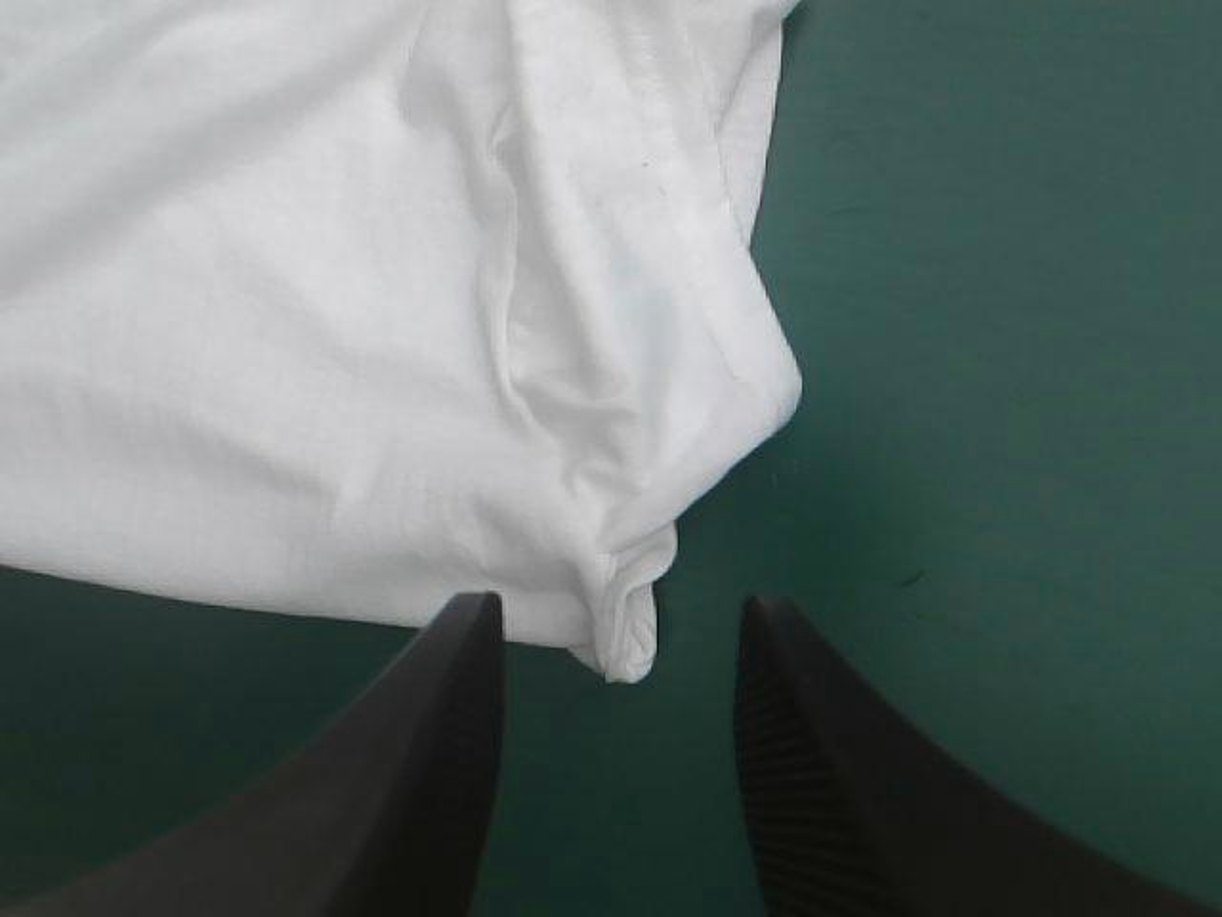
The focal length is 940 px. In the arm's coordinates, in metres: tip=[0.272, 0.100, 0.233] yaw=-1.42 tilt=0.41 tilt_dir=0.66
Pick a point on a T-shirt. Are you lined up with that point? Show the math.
T-shirt: at (631, 574)
Going straight down, the gripper lands at: (719, 525)
Gap right in the picture ≈ -0.021 m
Gap up in the picture ≈ -0.011 m
Picture right, in the arm's axes = (cos(yaw), sin(yaw)) = (cos(-1.42), sin(-1.42)) = (0.150, -0.989)
Picture up, in the arm's axes = (-sin(yaw), cos(yaw)) = (0.989, 0.150)
Move = gap right × picture right + gap up × picture up = -0.021 × (0.150, -0.989) + (-0.011) × (0.989, 0.150) = (-0.014, 0.019) m
Target = tip + move = (0.272, 0.100) + (-0.014, 0.019) = (0.258, 0.119) m
Distance to move = √((-0.014)² + 0.019²) = 0.024 m
Lined up (within 0.02 m)? 0.024 ≥ 0.02, so no
